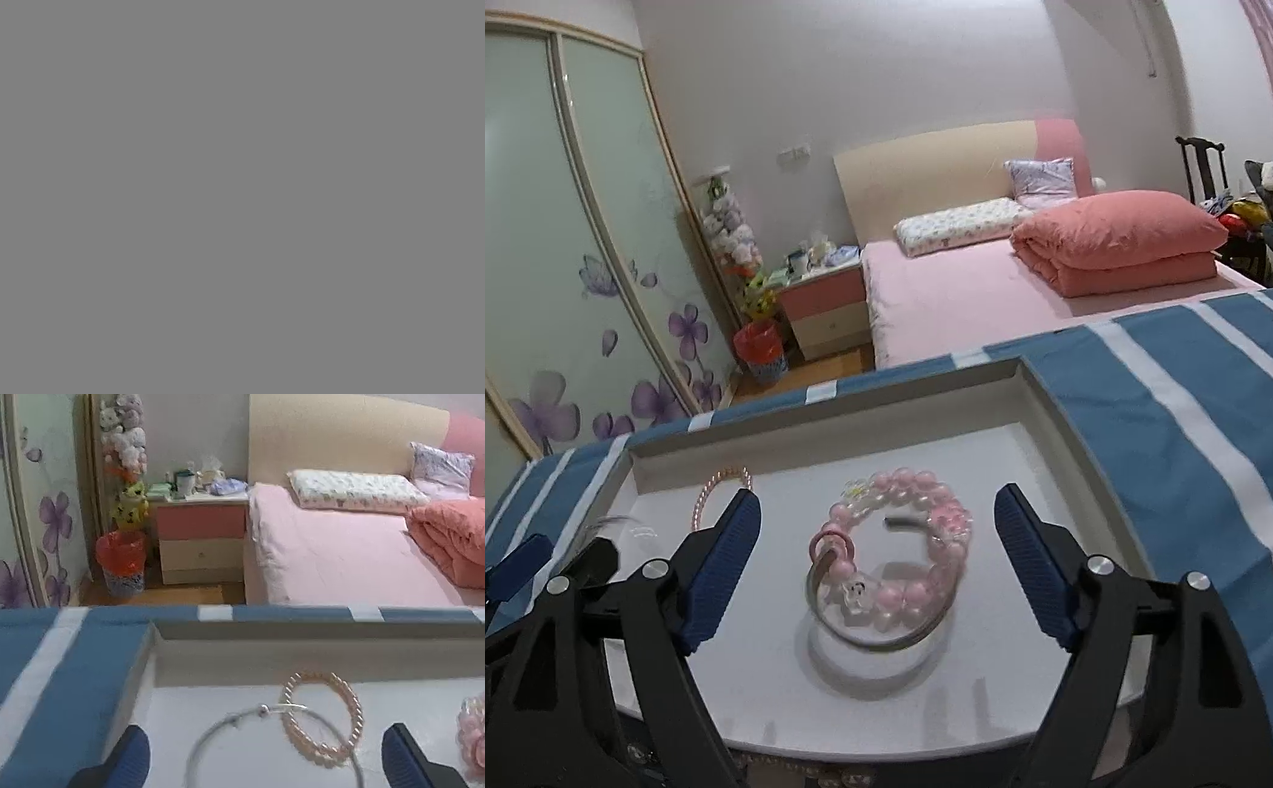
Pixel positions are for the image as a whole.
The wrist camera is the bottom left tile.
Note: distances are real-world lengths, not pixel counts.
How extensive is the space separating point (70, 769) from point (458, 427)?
2.447 m

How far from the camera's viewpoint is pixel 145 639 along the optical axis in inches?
8.72

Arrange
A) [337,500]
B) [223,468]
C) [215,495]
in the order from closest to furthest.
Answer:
[337,500]
[215,495]
[223,468]

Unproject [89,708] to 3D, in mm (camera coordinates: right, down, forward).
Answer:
(-95, 70, 216)

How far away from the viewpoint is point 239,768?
0.584 feet

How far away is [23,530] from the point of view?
1291 mm

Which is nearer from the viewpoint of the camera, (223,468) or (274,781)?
(274,781)

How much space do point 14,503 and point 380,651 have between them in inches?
56.01

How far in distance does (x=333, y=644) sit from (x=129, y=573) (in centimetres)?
170.4

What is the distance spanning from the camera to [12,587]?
48.86 inches

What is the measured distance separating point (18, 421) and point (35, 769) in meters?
1.442

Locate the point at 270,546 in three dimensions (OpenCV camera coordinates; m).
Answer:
(0.096, -0.151, 1.311)

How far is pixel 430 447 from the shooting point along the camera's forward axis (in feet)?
6.185

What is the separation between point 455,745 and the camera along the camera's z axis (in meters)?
0.183

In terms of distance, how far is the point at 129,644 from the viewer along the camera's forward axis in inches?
10.98

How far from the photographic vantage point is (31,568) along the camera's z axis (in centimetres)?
135.7

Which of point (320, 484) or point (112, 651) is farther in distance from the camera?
point (320, 484)
